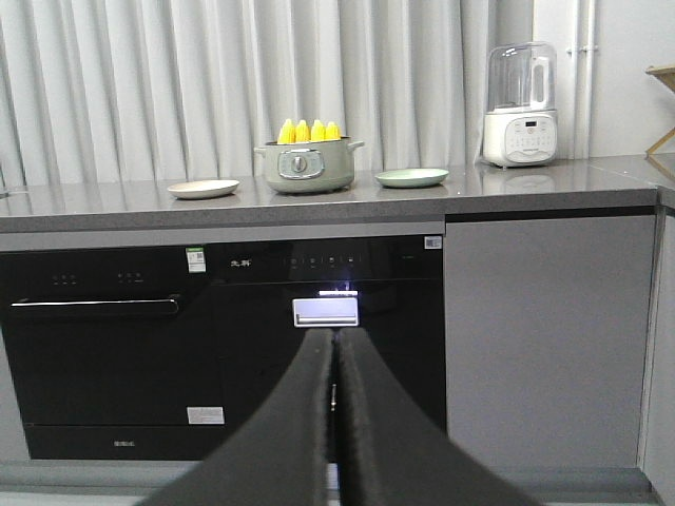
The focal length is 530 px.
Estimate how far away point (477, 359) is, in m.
1.300
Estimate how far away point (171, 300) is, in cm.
136.0
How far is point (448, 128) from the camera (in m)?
1.753
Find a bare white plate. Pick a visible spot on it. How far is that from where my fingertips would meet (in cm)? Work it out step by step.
Where the fingertips would meet: at (338, 368), depth ≈ 12.0 cm
Bare white plate: at (402, 178), depth ≈ 135.3 cm
Ahead = object depth − fingertip depth = 135.3 − 12.0 = 123.3 cm
Right of the fingertips ≈ 16.6 cm
Down from the fingertips ≈ -18.0 cm
Total distance = √(ahead² + right² + down²) = √(123.3² + 16.6² + (-18.0)²) = 125.7 cm
